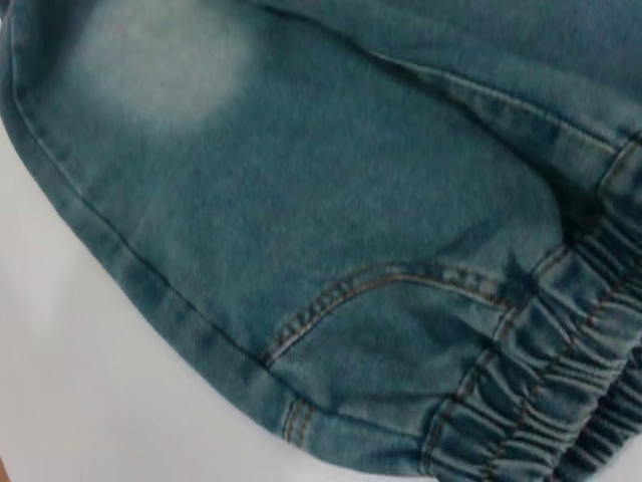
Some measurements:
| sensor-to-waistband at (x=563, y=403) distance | 21.6 cm |
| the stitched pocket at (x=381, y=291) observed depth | 26.3 cm |
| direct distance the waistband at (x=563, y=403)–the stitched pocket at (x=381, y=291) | 8.4 cm |
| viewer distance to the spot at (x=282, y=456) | 25.8 cm |
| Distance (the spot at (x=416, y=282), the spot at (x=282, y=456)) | 9.3 cm |
